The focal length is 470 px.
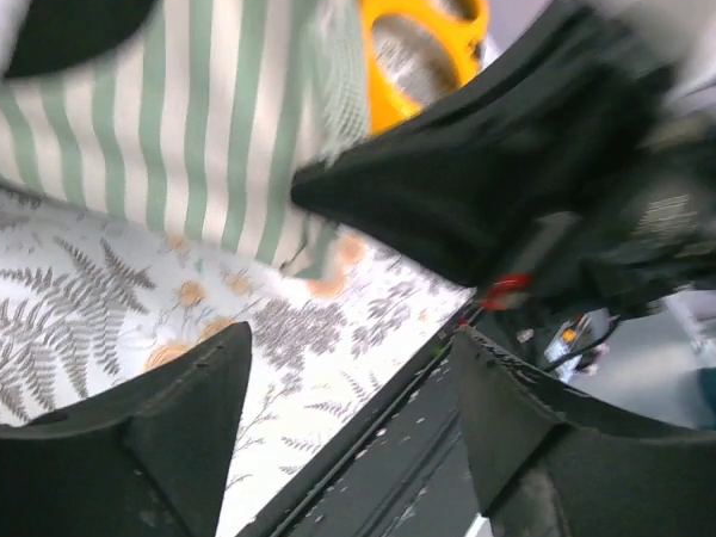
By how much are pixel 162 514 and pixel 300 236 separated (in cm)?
15.8

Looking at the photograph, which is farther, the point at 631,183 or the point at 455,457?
the point at 455,457

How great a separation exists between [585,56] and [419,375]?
1.113ft

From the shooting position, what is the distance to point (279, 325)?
0.37m

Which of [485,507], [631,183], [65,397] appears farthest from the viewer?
[65,397]

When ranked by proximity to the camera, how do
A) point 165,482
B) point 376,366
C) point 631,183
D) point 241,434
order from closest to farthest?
point 165,482
point 631,183
point 241,434
point 376,366

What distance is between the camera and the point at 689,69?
0.13 meters

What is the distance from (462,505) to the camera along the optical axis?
40.6 cm

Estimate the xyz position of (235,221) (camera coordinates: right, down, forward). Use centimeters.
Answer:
(-5.9, -2.3, 22.3)

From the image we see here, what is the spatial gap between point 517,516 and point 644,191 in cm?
10.8

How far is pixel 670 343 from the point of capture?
0.69 m

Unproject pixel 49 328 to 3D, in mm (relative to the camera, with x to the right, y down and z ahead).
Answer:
(-195, 38, 290)

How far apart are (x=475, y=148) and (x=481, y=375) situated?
80mm

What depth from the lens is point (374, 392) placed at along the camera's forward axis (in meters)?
0.40

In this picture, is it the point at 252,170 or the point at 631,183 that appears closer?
the point at 631,183

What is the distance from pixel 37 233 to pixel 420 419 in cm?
33.0

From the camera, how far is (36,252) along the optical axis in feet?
0.98

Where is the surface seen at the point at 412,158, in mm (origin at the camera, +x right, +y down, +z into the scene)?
(20, -40, 168)

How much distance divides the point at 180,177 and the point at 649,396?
659 millimetres

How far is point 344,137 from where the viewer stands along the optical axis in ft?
0.67

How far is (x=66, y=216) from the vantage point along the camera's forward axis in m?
0.32

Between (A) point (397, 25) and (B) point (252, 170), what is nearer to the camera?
(B) point (252, 170)

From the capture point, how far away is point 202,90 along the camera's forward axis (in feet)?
0.63
